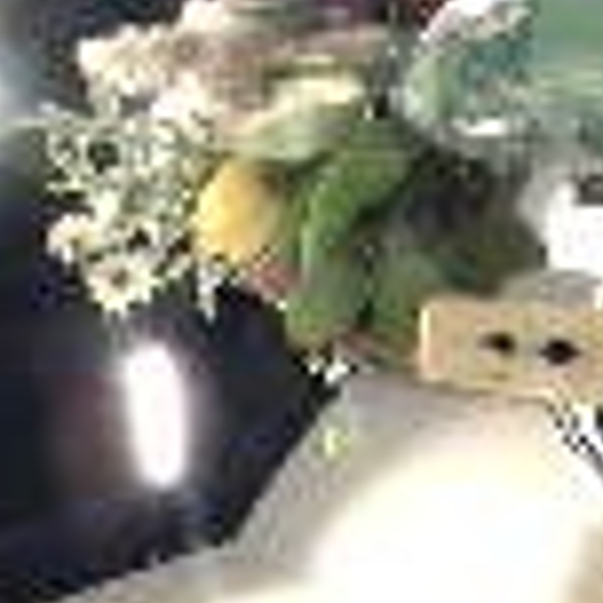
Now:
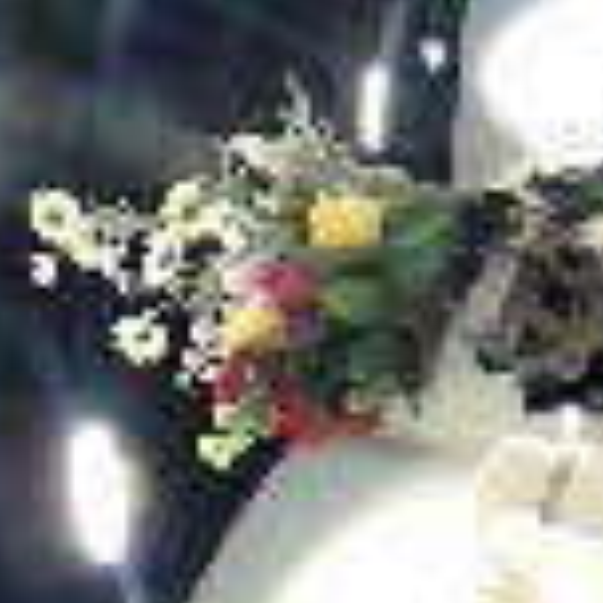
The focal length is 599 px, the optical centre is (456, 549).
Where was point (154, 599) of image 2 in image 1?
[209, 524]
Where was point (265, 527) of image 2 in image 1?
[321, 460]
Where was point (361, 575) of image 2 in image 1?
[416, 511]
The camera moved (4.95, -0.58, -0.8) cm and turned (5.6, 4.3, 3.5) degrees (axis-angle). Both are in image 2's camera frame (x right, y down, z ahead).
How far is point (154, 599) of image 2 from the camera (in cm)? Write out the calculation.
Same point in image 1: (209, 524)
Lens distortion: too large to triangulate
Estimated depth ≈ 291.7 cm
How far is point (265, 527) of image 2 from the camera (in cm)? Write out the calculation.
Same point in image 1: (321, 460)
Lens distortion: small
Corrected for the turn = (321, 460) rotated by (-5.6, -4.3, -3.5) degrees = (271, 528)
Shift in x = 271 - 265 = 6 px, too small to triangulate
Estimated depth ≈ 313.9 cm
